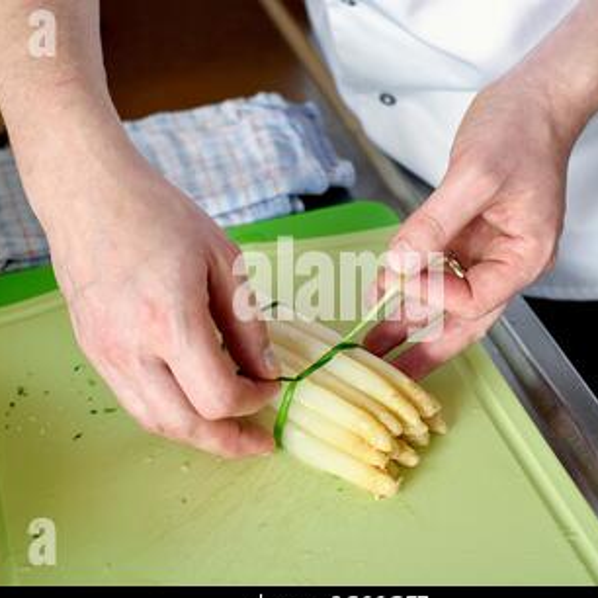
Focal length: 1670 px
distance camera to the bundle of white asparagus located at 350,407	855 mm
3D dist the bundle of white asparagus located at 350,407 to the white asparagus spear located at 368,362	33 mm
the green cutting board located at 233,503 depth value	841 mm
